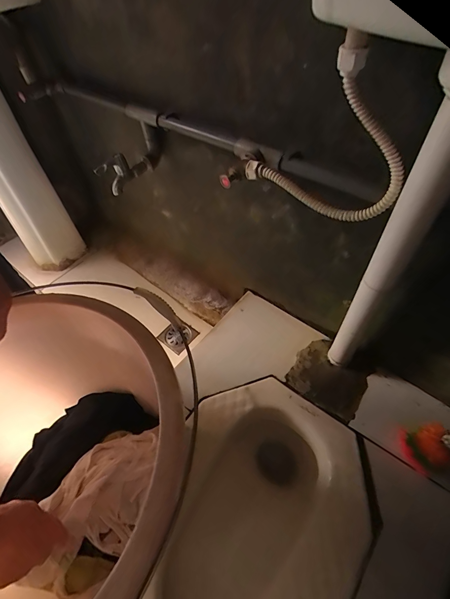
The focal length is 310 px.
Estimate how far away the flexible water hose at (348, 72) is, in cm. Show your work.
Edges: (364, 33), (250, 179)
True size ≈ 22.4 cm
Apparent size = √((364 - 250)² + (179 - 33)²) = 185 px
Distance from the camera = focal length · true size / apparent size = 310 · 22.4 / 185 = 37.5 cm
